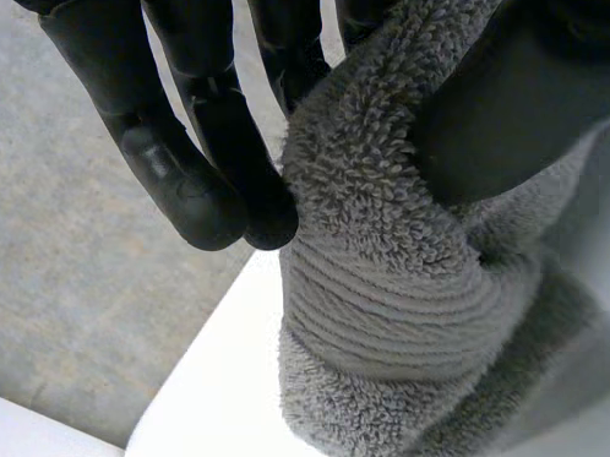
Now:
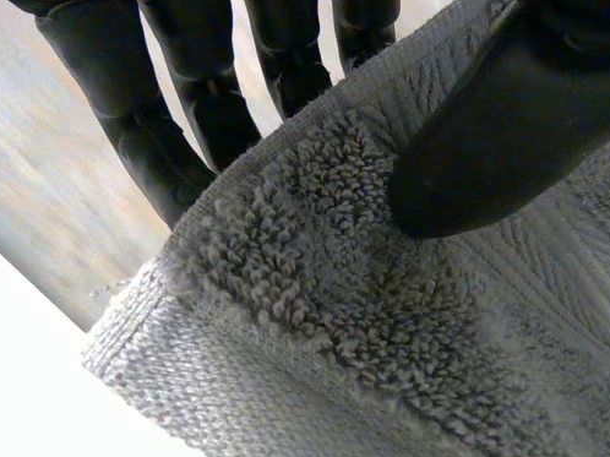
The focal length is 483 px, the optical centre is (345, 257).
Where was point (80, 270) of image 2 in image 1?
out of view
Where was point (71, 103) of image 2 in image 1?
out of view
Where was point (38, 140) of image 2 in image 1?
out of view
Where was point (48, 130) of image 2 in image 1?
out of view
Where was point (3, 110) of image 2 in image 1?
out of view
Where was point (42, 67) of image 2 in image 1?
out of view
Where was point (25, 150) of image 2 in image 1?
out of view
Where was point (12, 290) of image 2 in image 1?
out of view
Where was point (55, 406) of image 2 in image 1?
out of view
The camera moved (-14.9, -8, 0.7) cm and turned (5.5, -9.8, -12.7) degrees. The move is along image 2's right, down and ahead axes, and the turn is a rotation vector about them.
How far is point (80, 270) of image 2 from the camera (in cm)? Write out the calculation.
Same point in image 1: out of view, so can't triangulate
Estimated depth ≈ 63.8 cm
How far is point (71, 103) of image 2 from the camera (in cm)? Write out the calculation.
Same point in image 1: out of view, so can't triangulate
Estimated depth ≈ 61.2 cm
